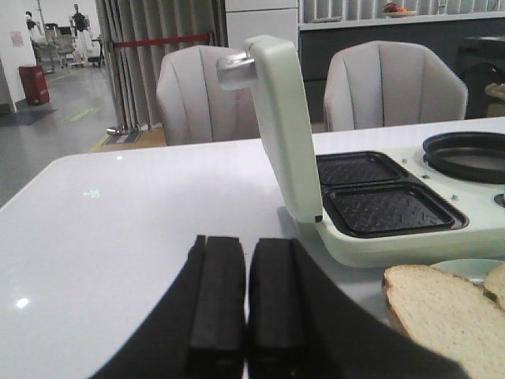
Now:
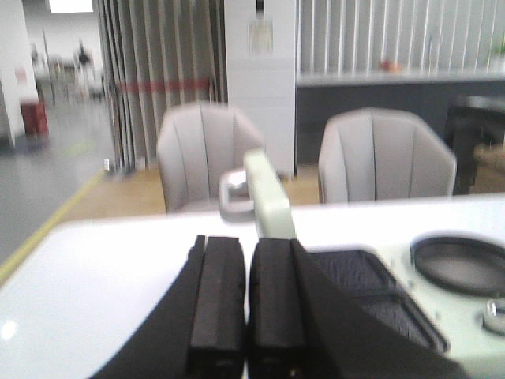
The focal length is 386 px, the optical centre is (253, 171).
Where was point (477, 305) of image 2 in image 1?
[497, 190]
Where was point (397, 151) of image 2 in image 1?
[406, 82]
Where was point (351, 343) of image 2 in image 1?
on the gripper
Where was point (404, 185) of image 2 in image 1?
[413, 115]
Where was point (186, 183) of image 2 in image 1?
[189, 130]
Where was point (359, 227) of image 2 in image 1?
[367, 145]
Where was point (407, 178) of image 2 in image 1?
[417, 110]
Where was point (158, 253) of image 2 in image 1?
[159, 175]
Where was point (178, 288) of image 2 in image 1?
on the gripper
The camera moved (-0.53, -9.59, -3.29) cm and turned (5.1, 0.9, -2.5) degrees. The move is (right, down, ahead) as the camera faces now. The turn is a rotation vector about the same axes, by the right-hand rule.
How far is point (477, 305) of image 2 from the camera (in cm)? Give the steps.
Match in image 1: (497, 190)
Lens distortion: small
Corrected for the turn = (497, 190) rotated by (-5.1, -0.9, 2.5) degrees = (489, 235)
Disparity in y = 235 - 305 = -70 px
Pixels from centre = 235 - 171 = 64 px
Depth = (focal length * move down - pixels from centre * move ahead) / disparity = (386 * (-9.59) - 64 * (-3.29)) / (-70) = (-3701.74 - (-210.56)) / (-70) = -3491.18 / (-70) = 49.9 cm
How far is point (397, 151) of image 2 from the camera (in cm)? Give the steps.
Match in image 1: (406, 82)
Lens distortion: small
Corrected for the turn = (406, 82) rotated by (-5.1, -0.9, 2.5) degrees = (400, 124)
Disparity in y = 124 - 151 = -27 px
Pixels from centre = 124 - 171 = -47 px
Depth = (focal length * move down - pixels from centre * move ahead) / disparity = (386 * (-9.59) - (-47) * (-3.29)) / (-27) = (-3701.74 - 154.63) / (-27) = -3856.37 / (-27) = 142.8 cm
